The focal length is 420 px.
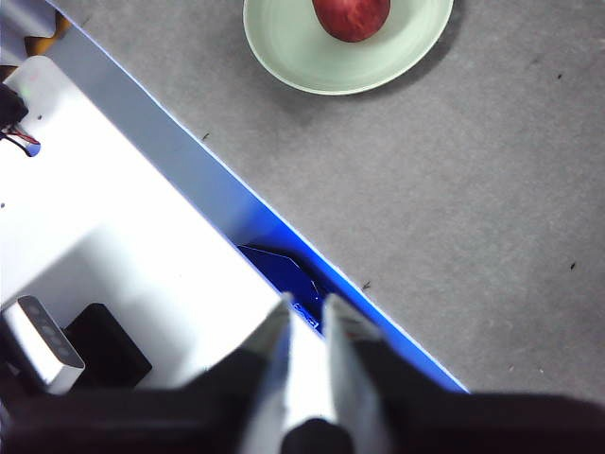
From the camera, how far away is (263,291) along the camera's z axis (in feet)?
1.26

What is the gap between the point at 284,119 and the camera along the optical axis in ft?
1.38

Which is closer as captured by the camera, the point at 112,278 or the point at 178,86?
the point at 112,278

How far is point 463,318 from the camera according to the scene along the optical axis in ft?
1.15

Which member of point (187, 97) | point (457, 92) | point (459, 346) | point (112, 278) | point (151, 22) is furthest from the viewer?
point (151, 22)

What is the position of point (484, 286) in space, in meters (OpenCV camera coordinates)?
(0.143, 0.050, 0.351)

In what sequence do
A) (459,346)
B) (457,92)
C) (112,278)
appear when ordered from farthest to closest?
(112,278) > (457,92) > (459,346)

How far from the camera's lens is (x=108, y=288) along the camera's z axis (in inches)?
16.37

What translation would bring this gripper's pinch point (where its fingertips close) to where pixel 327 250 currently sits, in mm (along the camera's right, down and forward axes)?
(16, -4, 252)

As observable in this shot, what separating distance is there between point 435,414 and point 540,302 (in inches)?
13.10

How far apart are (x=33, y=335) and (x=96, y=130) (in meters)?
0.25

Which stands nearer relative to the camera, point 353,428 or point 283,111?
point 353,428

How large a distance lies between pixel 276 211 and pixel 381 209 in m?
0.10

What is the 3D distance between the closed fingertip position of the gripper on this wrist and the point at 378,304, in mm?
243

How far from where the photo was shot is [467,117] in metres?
0.38

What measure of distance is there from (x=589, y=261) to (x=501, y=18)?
23.2 centimetres

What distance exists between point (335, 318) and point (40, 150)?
1.566 feet

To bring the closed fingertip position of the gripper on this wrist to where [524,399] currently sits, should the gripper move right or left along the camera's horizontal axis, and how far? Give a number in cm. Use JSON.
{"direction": "right", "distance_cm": 2.9}

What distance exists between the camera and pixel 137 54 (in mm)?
471

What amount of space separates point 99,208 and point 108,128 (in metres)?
0.09

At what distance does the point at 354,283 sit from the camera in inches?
14.73

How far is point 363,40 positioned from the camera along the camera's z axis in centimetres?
41.0

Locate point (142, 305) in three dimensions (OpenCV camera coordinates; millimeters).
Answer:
(-159, 76, 405)

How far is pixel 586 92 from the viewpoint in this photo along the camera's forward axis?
14.40 inches

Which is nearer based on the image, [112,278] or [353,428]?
[353,428]

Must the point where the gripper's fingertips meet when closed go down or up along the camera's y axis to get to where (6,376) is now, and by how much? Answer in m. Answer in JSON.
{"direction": "down", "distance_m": 0.070}

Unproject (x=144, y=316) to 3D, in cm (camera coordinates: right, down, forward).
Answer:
(-15.6, 8.5, 40.2)
